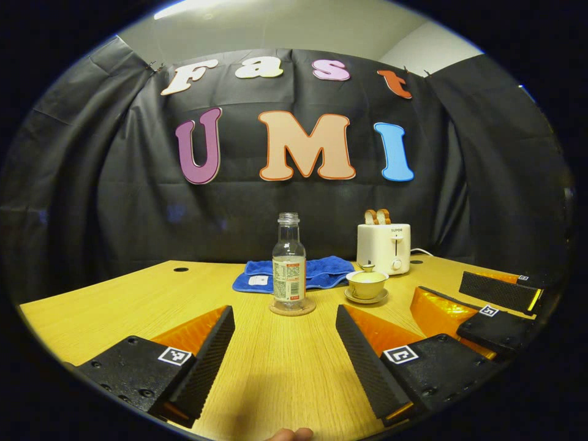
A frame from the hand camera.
depth to the point at <252, 99>:
629 mm
line length the table at <138, 306> to the coaster at <292, 307>:
326 mm
the table at <138, 306> range from camera:
275 mm
the coaster at <292, 307> distance from viewpoint:
327 mm
lens-to-point at <187, 133> distance:
601 mm
the point at <238, 226> distance from lens:
679 mm
